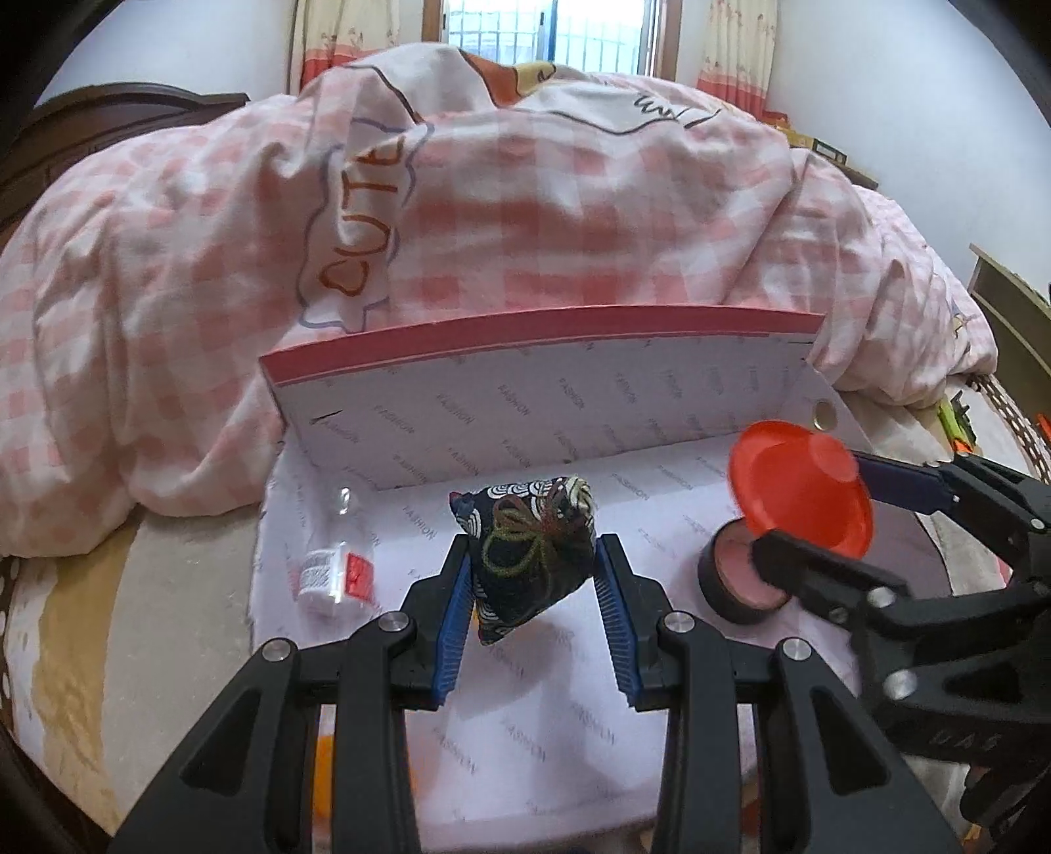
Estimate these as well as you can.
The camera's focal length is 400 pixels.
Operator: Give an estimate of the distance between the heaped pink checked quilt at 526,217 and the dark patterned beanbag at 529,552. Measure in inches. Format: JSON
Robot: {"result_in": 5.5}
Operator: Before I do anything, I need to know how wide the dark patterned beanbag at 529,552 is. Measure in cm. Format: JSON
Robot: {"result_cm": 3.4}
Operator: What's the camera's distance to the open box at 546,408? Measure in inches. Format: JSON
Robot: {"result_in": 7.2}
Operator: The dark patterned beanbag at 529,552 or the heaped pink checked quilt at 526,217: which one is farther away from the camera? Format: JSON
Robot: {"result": "heaped pink checked quilt"}
